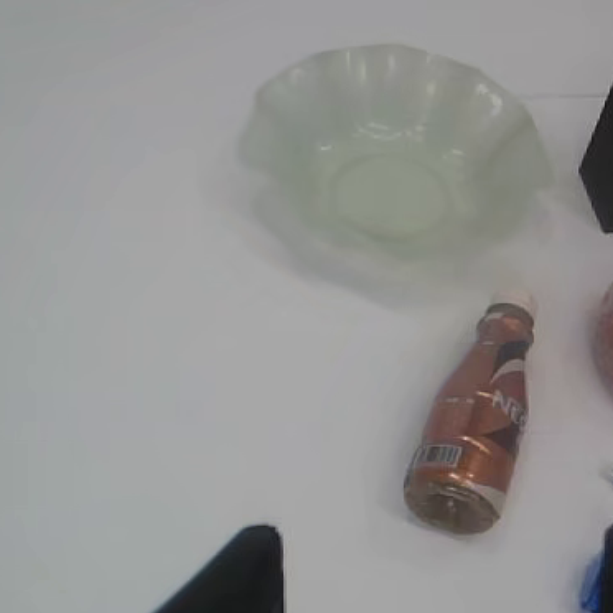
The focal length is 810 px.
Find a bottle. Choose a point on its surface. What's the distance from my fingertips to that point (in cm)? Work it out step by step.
Where the fingertips would meet: pixel (443, 582), depth ≈ 12.0 cm
Bottle: pixel (462, 468), depth ≈ 43.2 cm
Ahead = object depth − fingertip depth = 43.2 − 12.0 = 31.2 cm
Right of the fingertips ≈ 1.6 cm
Down from the fingertips ≈ 2.2 cm
Straight-line distance = √(ahead² + right² + down²) = √(31.2² + 1.6² + 2.2²) = 31.3 cm
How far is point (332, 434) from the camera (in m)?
0.497
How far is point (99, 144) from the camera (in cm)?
60.4
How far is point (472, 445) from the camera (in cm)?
44.1
